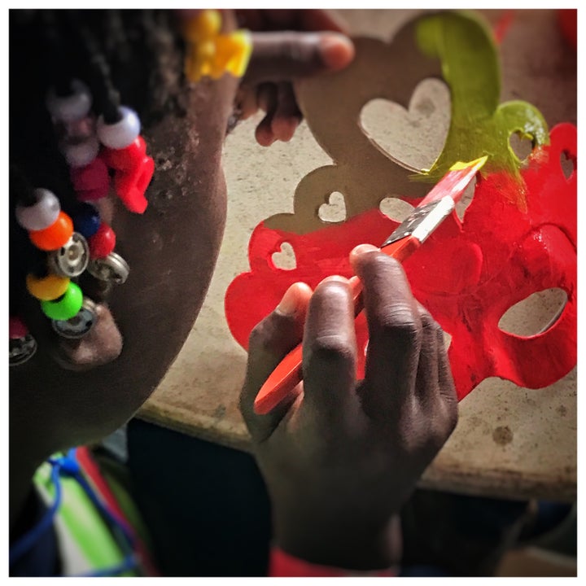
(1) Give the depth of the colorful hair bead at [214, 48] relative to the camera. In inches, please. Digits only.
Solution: 13.2
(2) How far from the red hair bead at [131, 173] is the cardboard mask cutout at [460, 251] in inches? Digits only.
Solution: 5.1
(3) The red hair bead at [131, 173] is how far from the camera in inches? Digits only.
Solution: 13.9
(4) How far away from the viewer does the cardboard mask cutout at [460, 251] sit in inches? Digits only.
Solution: 15.6
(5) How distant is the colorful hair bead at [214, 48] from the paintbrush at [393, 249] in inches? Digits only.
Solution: 3.9
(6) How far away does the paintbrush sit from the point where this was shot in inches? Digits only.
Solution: 14.7
